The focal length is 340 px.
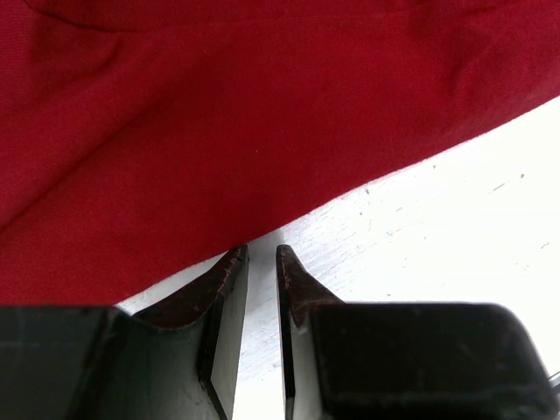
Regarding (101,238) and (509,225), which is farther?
(509,225)

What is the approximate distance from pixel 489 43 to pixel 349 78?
0.189 feet

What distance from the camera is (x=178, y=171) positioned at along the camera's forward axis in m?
0.130

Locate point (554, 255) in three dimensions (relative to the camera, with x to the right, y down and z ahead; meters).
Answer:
(0.160, 0.024, 0.194)

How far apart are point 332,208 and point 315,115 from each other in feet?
0.140

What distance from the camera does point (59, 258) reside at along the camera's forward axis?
0.131 metres

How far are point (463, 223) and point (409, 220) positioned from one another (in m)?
0.032

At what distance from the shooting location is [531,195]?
17.6cm

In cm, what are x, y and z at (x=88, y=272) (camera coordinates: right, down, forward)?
(-7.3, 2.4, 13.6)

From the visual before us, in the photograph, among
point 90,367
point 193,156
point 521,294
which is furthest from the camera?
point 521,294

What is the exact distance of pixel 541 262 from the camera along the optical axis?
19.3 cm

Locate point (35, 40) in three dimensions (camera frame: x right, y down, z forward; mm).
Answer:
(-74, -54, 106)

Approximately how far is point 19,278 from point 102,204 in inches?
1.72

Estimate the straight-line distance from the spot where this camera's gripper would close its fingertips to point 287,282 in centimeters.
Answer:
5.2

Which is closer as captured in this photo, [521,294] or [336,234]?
[336,234]

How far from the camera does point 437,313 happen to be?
34 millimetres

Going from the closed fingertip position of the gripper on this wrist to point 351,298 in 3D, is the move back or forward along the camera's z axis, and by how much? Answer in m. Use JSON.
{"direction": "forward", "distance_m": 0.022}

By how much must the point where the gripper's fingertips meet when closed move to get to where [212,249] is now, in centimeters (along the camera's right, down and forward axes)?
(-2.0, -0.2, -0.6)

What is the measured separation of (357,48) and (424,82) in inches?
1.23

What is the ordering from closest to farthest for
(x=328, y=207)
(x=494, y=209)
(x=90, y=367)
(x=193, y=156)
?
(x=90, y=367)
(x=193, y=156)
(x=328, y=207)
(x=494, y=209)

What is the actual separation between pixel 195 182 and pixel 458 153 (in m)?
0.120

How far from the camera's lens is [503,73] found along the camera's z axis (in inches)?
5.39

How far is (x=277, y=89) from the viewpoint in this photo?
12.9 centimetres

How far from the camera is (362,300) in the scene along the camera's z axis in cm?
17.3

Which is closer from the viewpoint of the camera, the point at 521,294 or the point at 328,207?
the point at 328,207

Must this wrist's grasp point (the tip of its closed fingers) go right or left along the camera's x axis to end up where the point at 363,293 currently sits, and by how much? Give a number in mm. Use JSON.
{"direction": "right", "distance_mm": 51}

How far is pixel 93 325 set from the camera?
0.111 feet
